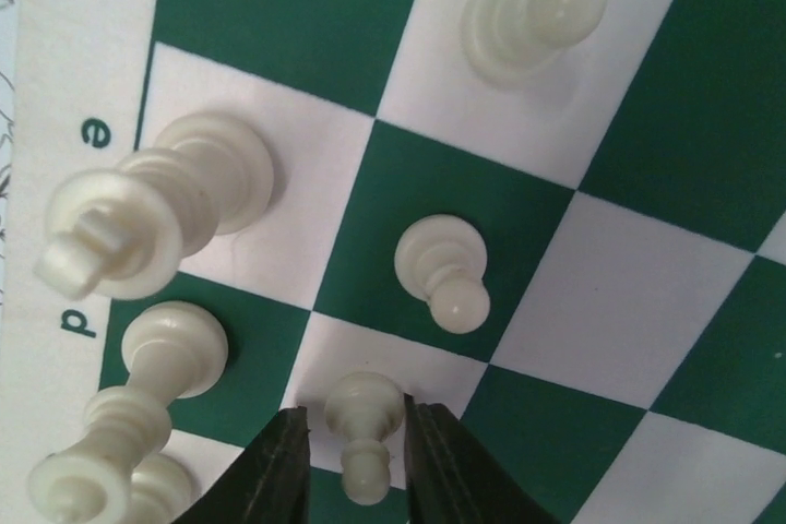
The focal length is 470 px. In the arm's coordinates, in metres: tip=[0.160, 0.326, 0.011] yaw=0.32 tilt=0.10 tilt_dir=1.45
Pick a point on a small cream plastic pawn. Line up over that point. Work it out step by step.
Small cream plastic pawn: pixel (516, 32)
Where the gripper would land: (366, 432)
Gap right in the image ≈ 0.020 m
Gap up in the image ≈ 0.072 m
Image right, in the arm's axes = (cos(yaw), sin(yaw)) = (cos(0.32), sin(0.32)) = (0.949, 0.315)
Image up, in the arm's axes = (-sin(yaw), cos(yaw)) = (-0.315, 0.949)
Move = gap right × image right + gap up × image up = 0.020 × (0.949, 0.315) + 0.072 × (-0.315, 0.949) = (-0.004, 0.075) m
Goal = tip + move = (0.160, 0.326) + (-0.004, 0.075) = (0.156, 0.401) m
Length of the move = √((-0.004)² + 0.075²) = 0.075 m
Lined up to begin with (within 0.02 m)? 0.075 ≥ 0.02, so no
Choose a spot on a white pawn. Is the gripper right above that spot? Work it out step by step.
White pawn: pixel (440, 259)
Where the gripper would land: (366, 432)
Gap right in the image ≈ 0.012 m
Gap up in the image ≈ 0.040 m
Image right, in the arm's axes = (cos(yaw), sin(yaw)) = (cos(0.32), sin(0.32)) = (0.949, 0.315)
Image up, in the arm's axes = (-sin(yaw), cos(yaw)) = (-0.315, 0.949)
Move = gap right × image right + gap up × image up = 0.012 × (0.949, 0.315) + 0.040 × (-0.315, 0.949) = (-0.001, 0.042) m
Goal = tip + move = (0.160, 0.326) + (-0.001, 0.042) = (0.159, 0.368) m
Length of the move = √((-0.001)² + 0.042²) = 0.042 m
Lined up (within 0.02 m)? 0.042 ≥ 0.02, so no
